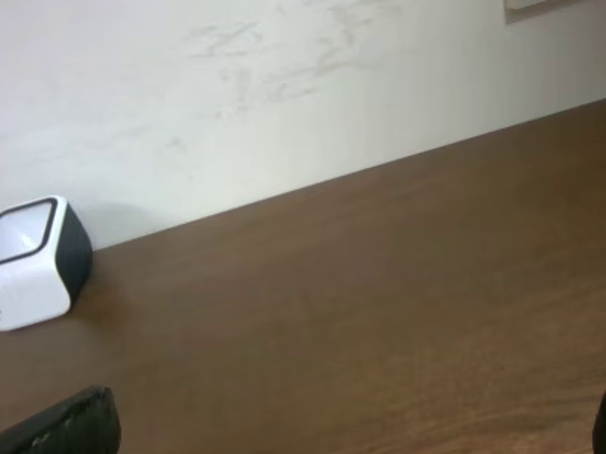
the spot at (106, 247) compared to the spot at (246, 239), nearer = spot at (246, 239)
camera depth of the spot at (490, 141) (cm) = 59.2
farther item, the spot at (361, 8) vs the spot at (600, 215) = spot at (361, 8)
